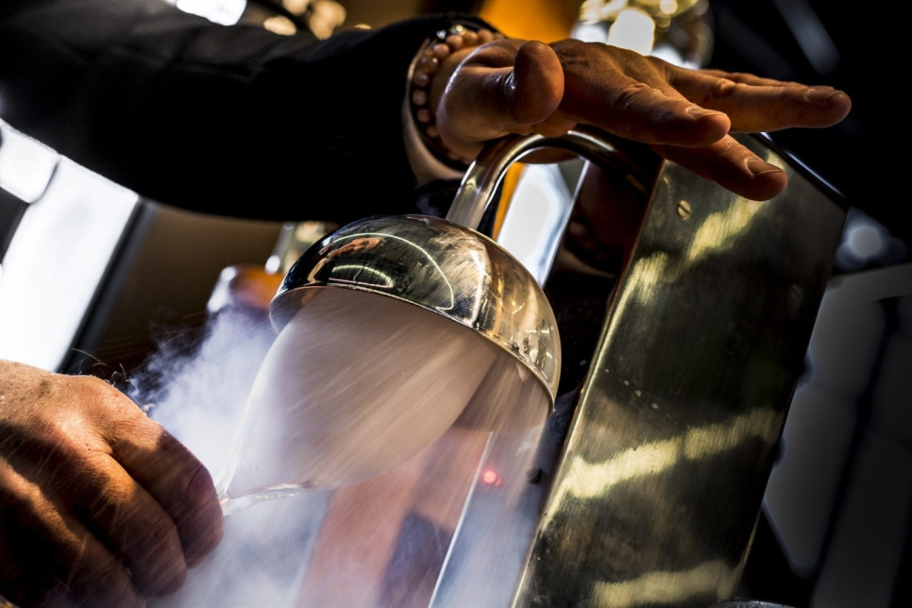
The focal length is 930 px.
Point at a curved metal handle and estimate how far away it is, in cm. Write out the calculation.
Position in the image: (511, 153)
Edges: (447, 213), (599, 130)
Size in pixels = √((599 − 447)² + (213 − 130)²) = 173 px
Real size ≈ 7.0 cm
Depth = focal length × real size ÷ size in pixels = 930 × 7.0 ÷ 173 = 37.6 cm
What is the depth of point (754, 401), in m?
0.465
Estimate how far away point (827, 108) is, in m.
0.390
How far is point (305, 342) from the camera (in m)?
0.339
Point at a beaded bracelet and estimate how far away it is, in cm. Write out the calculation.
Position in the image: (426, 80)
Edges: (428, 148), (452, 25)
Size in pixels = √((452 − 428)² + (148 − 25)²) = 125 px
Real size ≈ 6.4 cm
Depth = focal length × real size ÷ size in pixels = 930 × 6.4 ÷ 125 = 47.6 cm
